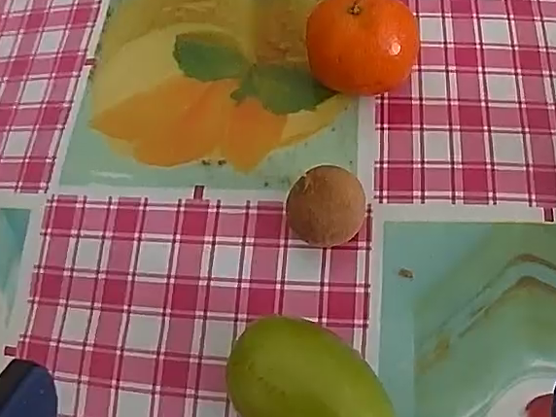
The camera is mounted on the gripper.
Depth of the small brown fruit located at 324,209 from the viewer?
7.1 in
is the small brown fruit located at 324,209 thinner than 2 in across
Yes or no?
yes
